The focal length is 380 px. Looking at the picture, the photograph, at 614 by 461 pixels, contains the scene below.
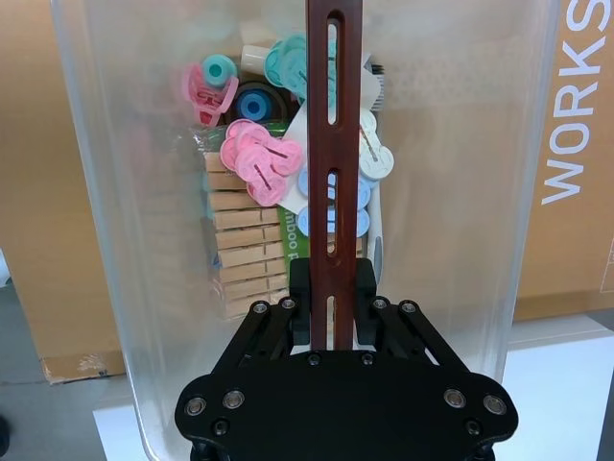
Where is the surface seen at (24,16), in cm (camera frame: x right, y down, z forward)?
(-19.6, -14.9, 26.1)

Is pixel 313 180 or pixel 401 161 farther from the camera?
pixel 401 161

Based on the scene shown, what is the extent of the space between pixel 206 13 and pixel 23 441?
1.154m

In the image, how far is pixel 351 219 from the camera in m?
0.159

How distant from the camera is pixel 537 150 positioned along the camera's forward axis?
334 millimetres

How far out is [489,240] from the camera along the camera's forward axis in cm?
35.9

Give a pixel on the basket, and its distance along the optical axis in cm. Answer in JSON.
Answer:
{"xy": [451, 144], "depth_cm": 32.4}

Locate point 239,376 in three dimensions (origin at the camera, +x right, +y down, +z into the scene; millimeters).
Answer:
(-21, 45, 117)

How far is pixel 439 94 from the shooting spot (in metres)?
0.310

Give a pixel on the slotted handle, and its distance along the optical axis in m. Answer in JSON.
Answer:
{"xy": [331, 144], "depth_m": 0.152}

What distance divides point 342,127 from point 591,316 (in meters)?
0.409

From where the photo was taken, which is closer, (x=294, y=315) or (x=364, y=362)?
(x=364, y=362)

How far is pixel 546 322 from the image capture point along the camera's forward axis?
1.289ft

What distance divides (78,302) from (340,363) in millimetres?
297

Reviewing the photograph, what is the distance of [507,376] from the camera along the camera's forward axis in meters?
0.372

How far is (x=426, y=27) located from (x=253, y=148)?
0.172m

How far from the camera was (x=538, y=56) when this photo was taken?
308 millimetres

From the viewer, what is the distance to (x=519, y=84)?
0.314 meters

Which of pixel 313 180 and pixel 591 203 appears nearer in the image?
pixel 313 180
